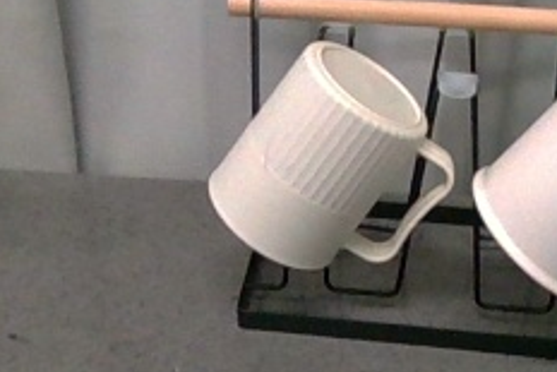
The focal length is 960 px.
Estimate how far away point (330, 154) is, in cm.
46.9
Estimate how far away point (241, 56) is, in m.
0.569
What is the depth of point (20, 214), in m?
0.652
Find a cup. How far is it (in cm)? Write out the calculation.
Position in the image: (339, 133)
Endpoints: (271, 257), (402, 88)
Span in pixels = sqrt((402 - 271)^2 + (257 - 88)^2) = 214 px
True span: about 11.1 cm
Depth = focal length * true span / span in pixels = 960 * 11.1 / 214 = 49.8 cm
